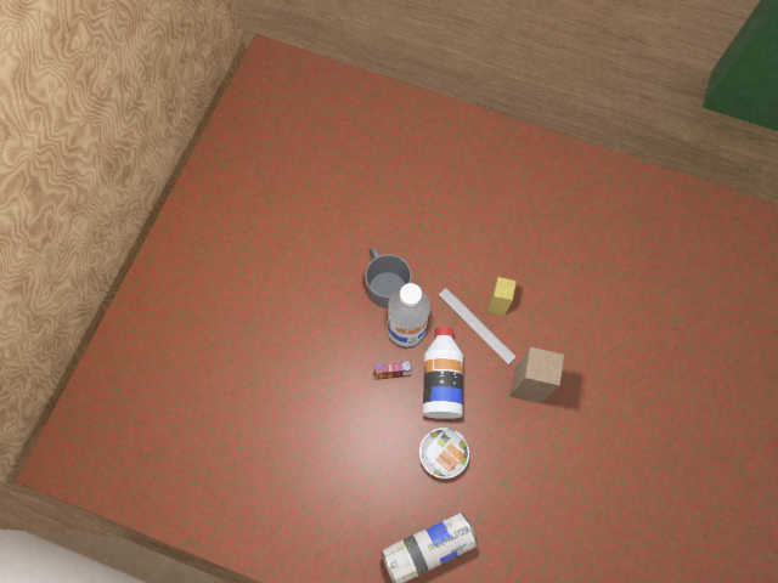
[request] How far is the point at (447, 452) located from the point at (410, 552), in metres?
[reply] 0.16
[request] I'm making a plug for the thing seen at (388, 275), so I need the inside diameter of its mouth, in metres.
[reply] 0.07
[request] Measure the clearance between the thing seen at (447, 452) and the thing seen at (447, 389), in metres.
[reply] 0.02
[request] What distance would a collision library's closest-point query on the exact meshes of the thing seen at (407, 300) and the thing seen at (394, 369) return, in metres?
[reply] 0.03
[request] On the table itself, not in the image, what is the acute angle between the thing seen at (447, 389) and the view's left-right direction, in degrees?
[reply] 87
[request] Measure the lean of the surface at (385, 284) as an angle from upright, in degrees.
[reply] 90
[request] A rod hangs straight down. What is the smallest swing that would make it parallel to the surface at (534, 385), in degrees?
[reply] 1
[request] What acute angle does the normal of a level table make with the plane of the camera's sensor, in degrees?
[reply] 70
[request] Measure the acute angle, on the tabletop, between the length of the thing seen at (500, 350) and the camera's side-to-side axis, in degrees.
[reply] 47
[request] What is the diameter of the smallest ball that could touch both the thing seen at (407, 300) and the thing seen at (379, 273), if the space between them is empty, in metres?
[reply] 0.01
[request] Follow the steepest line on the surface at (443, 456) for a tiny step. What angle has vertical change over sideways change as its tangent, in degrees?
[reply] 0
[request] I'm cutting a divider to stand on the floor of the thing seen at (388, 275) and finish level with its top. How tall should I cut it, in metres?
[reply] 0.06
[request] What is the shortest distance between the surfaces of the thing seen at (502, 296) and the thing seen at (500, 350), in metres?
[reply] 0.02
